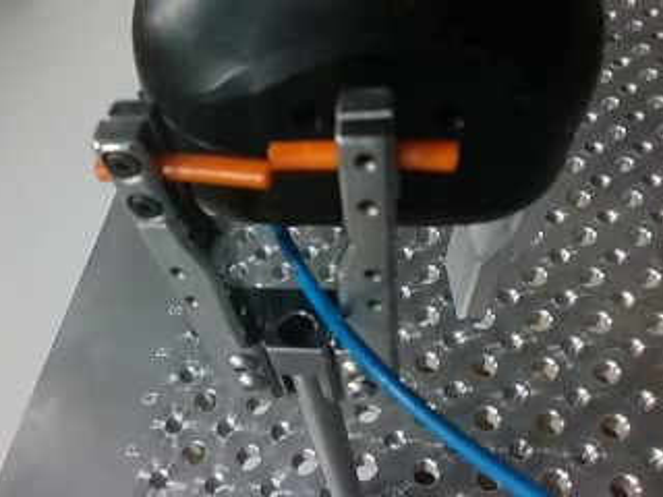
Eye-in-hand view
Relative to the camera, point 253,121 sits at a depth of 8 centimetres.
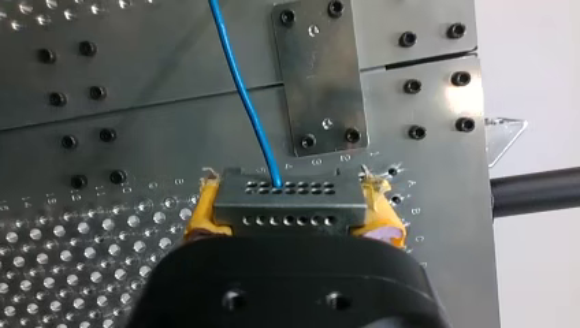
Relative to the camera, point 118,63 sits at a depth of 30 centimetres.
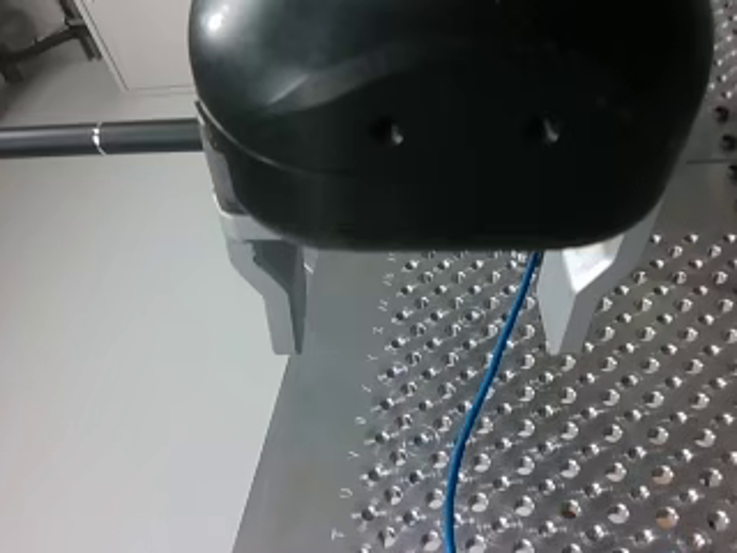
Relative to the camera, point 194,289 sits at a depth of 147 centimetres.
